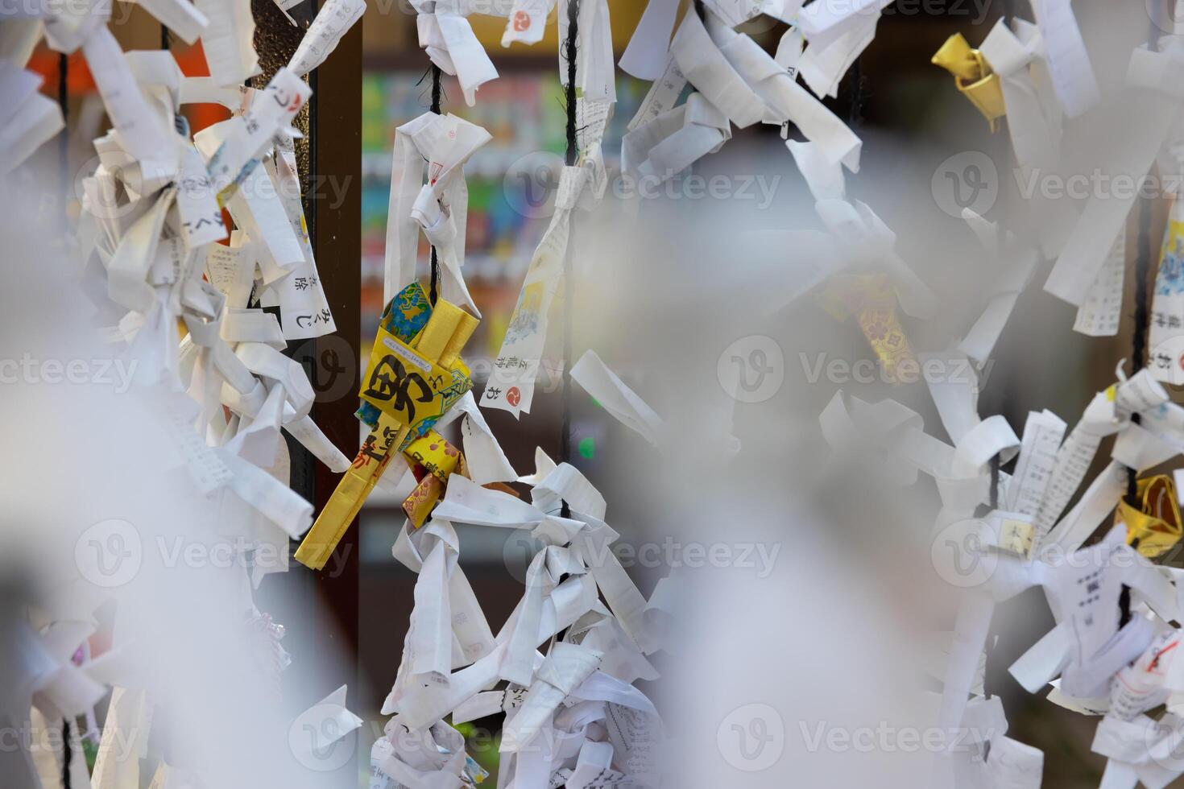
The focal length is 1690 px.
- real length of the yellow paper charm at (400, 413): 0.121 m
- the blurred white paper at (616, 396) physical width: 0.013 m
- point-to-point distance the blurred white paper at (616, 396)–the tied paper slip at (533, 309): 0.051 m
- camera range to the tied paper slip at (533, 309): 0.713 m
